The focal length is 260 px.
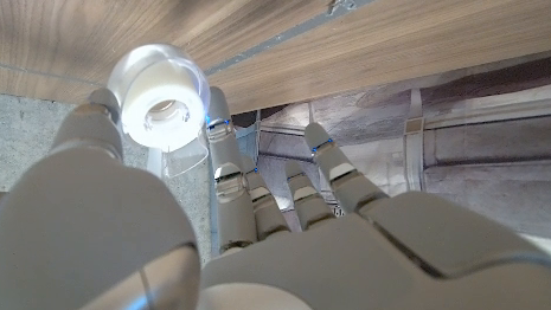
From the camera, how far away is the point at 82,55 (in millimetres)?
316

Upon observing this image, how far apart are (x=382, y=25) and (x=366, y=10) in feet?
0.129

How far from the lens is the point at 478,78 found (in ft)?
1.394

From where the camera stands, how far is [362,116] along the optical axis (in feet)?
1.747

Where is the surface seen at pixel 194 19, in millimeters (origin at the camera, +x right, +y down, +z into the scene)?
(-82, -124, 258)

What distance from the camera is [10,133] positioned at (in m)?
0.481

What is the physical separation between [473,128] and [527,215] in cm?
11.4

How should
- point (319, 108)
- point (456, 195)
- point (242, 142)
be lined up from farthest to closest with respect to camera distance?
point (242, 142), point (319, 108), point (456, 195)

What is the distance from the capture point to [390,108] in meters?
0.501

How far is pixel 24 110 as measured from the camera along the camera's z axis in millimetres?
501

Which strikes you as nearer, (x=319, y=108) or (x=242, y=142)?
(x=319, y=108)

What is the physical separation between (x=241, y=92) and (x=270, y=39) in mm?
224

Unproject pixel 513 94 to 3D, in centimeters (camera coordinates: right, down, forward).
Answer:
(29.2, -6.9, 39.5)

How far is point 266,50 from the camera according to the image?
1.106 feet

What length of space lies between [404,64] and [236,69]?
9.22 inches

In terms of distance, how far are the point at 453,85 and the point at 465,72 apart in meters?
0.020

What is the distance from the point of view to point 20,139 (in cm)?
49.5

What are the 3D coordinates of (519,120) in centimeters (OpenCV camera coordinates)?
(29.3, -3.8, 38.6)

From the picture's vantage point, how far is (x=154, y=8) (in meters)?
0.234

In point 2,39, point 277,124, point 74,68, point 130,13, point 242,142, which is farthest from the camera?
point 242,142

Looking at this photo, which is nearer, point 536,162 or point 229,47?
point 229,47

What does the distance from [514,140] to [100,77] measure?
1.930 feet

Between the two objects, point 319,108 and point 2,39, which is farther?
point 319,108
